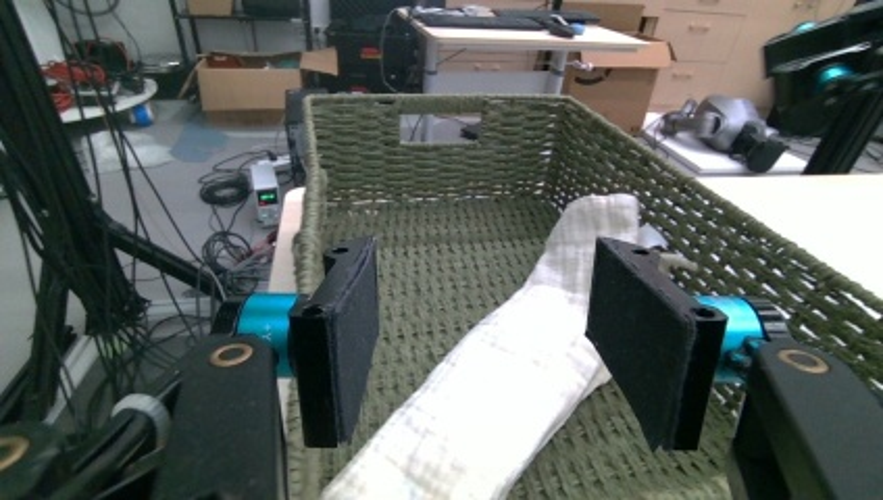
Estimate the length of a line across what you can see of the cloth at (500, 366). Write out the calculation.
True size ~ 8.0 cm
Edges: (465, 335), (563, 420)
Size in the image = sqrt((563 - 465)**2 + (420 - 335)**2) = 130 px
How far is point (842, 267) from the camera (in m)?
0.453
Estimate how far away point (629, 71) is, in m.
2.400
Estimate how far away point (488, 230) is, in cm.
45.0
